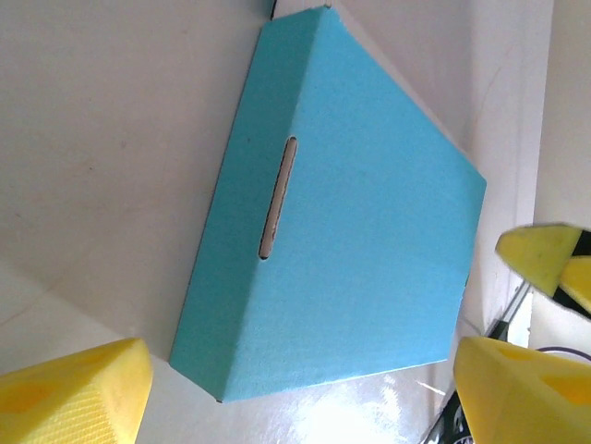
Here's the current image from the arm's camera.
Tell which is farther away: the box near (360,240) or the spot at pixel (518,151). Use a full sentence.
Looking at the box near (360,240) and the spot at pixel (518,151), the one further back is the spot at pixel (518,151).
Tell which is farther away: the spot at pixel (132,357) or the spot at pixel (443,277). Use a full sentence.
Looking at the spot at pixel (132,357) and the spot at pixel (443,277), the one further back is the spot at pixel (443,277).
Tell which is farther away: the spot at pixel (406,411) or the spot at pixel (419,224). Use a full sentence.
Looking at the spot at pixel (406,411) and the spot at pixel (419,224), the one further back is the spot at pixel (406,411).
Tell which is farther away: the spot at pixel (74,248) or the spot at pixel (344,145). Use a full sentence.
Looking at the spot at pixel (74,248) and the spot at pixel (344,145), the one further back is the spot at pixel (344,145).
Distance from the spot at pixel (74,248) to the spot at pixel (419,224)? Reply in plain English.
Straight-line distance, the spot at pixel (419,224) to the spot at pixel (74,248): 15.1 centimetres.
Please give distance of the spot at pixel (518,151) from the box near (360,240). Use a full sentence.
The box near (360,240) lies at a distance from the spot at pixel (518,151) of about 40.0 centimetres.
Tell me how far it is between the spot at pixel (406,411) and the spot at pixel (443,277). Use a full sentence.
In the real scene, the spot at pixel (406,411) and the spot at pixel (443,277) are separated by 13.8 centimetres, point to point.
